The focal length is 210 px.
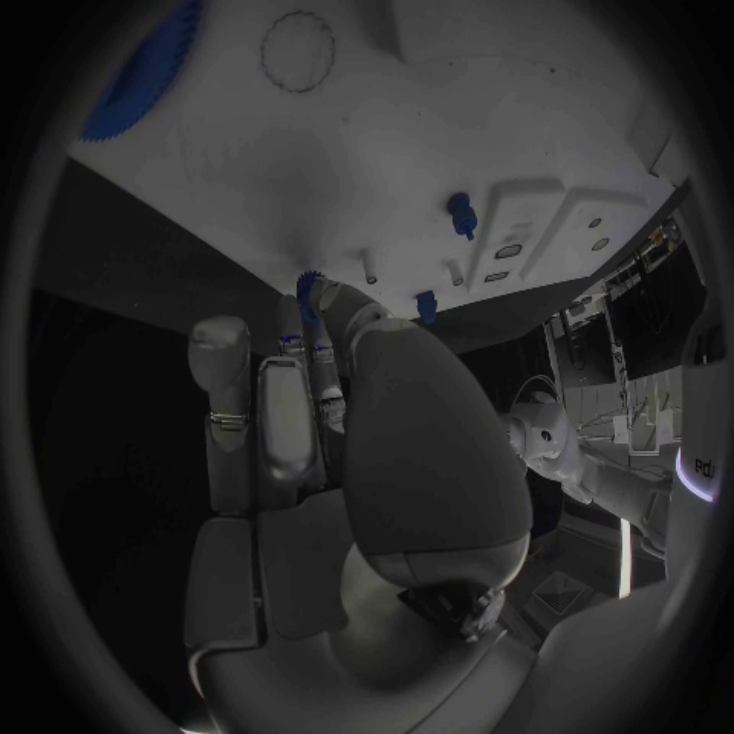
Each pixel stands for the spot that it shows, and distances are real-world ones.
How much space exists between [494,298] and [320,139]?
265 millimetres

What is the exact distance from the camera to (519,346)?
1.166 meters

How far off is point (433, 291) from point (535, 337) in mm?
1488

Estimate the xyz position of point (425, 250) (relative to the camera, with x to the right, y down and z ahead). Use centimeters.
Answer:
(4.7, -6.9, 13.8)

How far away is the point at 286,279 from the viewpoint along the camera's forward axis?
13.9cm

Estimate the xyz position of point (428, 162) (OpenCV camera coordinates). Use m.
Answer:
(0.031, -0.077, 0.075)

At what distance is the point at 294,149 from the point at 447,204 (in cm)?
8.5

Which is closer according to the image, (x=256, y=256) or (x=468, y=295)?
(x=256, y=256)

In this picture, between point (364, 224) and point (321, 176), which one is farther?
point (364, 224)

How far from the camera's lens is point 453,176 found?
0.082 metres

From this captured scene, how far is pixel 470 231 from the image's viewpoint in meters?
0.095

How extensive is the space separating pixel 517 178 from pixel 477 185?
0.026 m

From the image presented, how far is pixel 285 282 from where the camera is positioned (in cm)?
14.2

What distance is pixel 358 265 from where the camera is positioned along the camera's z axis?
0.471 ft

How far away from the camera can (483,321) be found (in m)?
0.329

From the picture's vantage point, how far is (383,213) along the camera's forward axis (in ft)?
0.335

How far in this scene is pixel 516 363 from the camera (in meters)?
1.159

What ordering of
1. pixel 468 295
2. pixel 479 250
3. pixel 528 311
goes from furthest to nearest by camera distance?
pixel 528 311 > pixel 468 295 > pixel 479 250

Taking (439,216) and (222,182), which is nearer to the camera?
(222,182)

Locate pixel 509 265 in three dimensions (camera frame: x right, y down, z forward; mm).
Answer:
(131, -72, 146)

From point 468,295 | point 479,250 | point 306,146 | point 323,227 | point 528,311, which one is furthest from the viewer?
point 528,311

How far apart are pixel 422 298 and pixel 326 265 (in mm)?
104

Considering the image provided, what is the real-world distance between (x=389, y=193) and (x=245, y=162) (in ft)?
0.226
